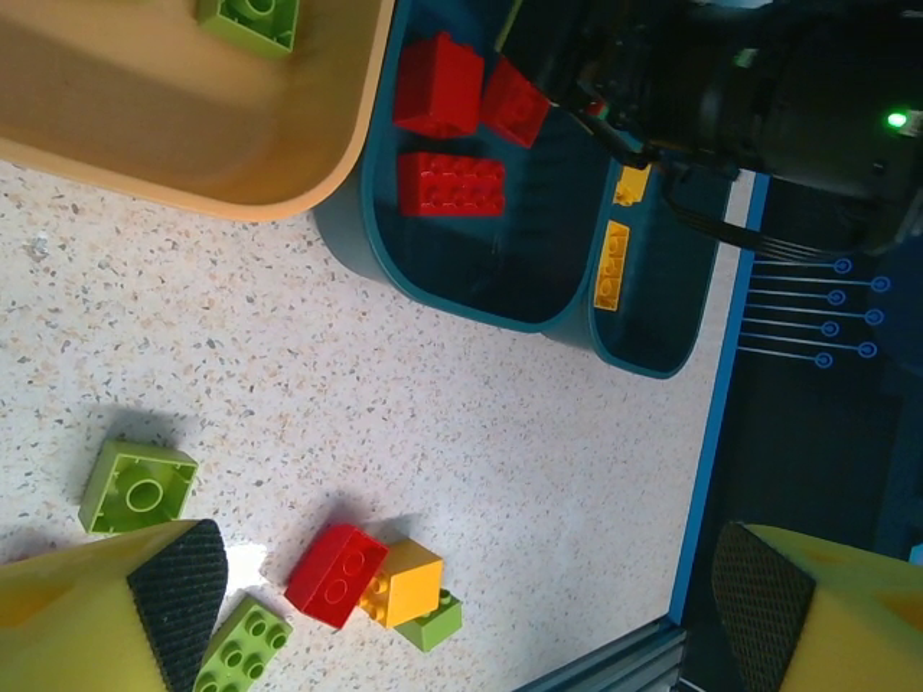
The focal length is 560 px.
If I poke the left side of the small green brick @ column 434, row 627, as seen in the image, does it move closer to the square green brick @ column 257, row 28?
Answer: No
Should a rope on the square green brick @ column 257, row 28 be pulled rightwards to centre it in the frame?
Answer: Yes
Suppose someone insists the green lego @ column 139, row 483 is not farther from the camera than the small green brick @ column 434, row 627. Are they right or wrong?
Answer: Right
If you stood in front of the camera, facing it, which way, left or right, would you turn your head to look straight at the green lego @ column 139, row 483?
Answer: Right
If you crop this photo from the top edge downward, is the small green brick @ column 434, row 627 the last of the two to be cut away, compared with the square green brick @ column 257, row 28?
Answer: Yes
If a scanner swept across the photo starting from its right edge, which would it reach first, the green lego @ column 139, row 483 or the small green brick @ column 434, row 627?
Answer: The small green brick
